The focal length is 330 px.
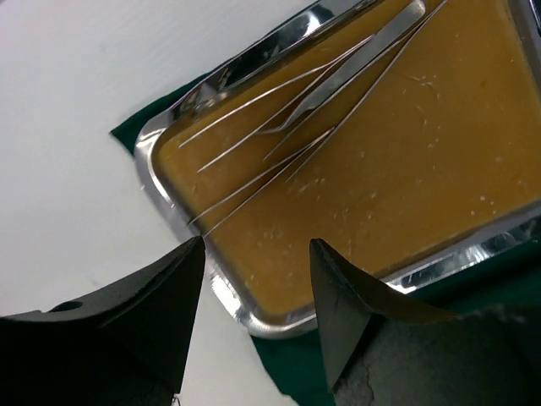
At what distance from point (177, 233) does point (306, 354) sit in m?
0.137

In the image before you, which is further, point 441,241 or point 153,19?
point 441,241

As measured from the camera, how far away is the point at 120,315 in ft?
0.224

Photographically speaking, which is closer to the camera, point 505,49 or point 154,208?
point 505,49

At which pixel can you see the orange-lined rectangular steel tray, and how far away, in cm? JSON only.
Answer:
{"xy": [161, 182], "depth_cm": 22.6}

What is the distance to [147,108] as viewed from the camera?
21.3 cm

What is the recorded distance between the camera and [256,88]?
0.669ft

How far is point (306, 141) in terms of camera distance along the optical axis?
21.4cm

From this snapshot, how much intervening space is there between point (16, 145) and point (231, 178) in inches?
6.26

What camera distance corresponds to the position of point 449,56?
19.1cm

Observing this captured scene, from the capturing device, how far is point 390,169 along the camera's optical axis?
21.5 cm

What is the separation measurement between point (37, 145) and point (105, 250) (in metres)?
0.090

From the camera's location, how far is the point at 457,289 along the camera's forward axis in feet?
0.769

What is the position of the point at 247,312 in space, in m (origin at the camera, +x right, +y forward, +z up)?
(-0.017, 0.256, -0.081)

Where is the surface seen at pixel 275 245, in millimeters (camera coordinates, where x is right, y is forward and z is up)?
(5, 239, -28)

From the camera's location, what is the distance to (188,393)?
0.978ft

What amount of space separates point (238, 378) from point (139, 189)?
18.2cm

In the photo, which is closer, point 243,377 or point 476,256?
point 476,256
